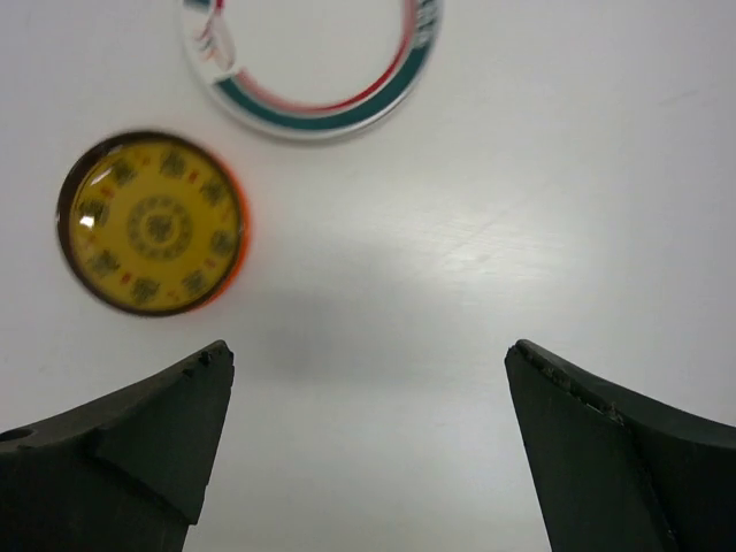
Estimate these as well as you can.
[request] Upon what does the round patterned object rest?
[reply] The round patterned object rests on a smooth white surface.
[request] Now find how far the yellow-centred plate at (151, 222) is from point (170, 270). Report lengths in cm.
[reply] The yellow-centred plate at (151, 222) lies at a distance from point (170, 270) of about 4.4cm.
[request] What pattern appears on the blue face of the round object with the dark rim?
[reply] The face of that round object is yellow rather than blue, and it bears a ring of small dark motifs around a central one.
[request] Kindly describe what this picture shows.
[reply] The picture shows two dark gripper jaws above a pale surface, with a round, patterned yellow object at the left and part of a circular item with a teal, red and white band at the top edge.
